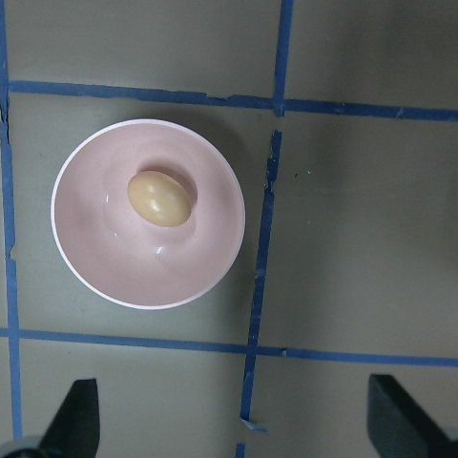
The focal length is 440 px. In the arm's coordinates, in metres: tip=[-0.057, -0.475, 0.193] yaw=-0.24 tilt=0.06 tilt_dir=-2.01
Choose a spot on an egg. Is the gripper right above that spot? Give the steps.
Egg: at (160, 198)
Going straight down, the gripper lands at: (215, 265)
Offset right in the picture ≈ -0.040 m
Offset up in the picture ≈ 0.051 m
Picture right, in the arm's axes = (cos(yaw), sin(yaw)) = (cos(-0.24), sin(-0.24)) = (0.971, -0.238)
Picture up, in the arm's axes = (-sin(yaw), cos(yaw)) = (0.238, 0.971)
Move = offset right × picture right + offset up × picture up = -0.040 × (0.971, -0.238) + 0.051 × (0.238, 0.971) = (-0.027, 0.059) m
New position = tip + move = (-0.057, -0.475) + (-0.027, 0.059) = (-0.084, -0.416) m
Length of the move = √((-0.027)² + 0.059²) = 0.065 m
Lined up (within 0.02 m)? 0.065 ≥ 0.02, so no
